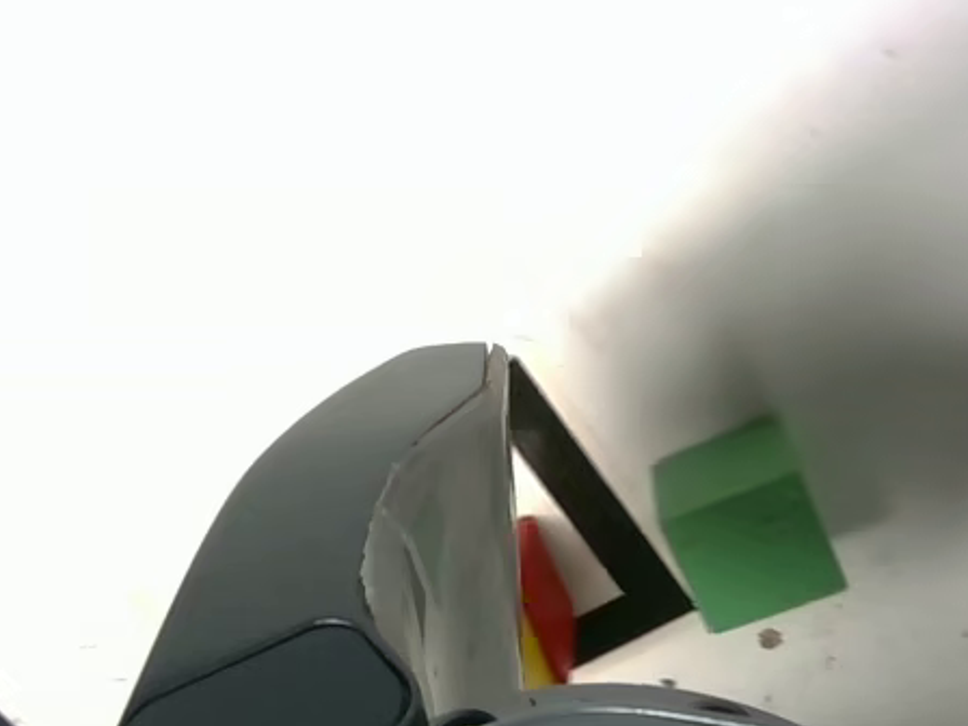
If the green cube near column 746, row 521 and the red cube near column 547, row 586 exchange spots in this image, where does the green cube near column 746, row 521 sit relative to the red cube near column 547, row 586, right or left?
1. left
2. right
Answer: 1
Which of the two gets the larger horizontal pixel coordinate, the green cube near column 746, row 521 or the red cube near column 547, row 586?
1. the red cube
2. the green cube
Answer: 2
